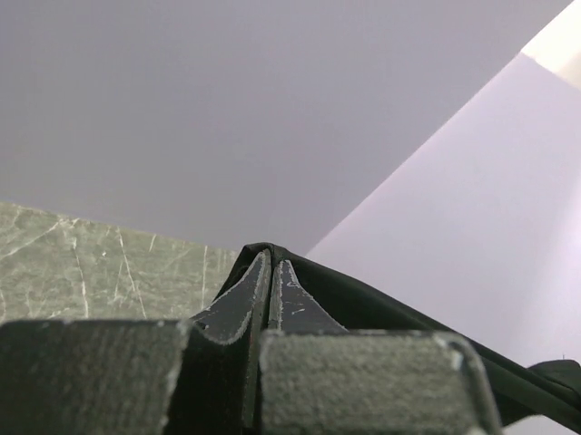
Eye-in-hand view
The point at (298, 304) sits 0.090 meters from the camera.
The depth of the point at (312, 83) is 0.735 meters.
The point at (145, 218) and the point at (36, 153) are 0.266 meters apart.
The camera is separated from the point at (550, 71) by 0.821 meters.
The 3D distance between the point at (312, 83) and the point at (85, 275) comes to 0.600 meters.
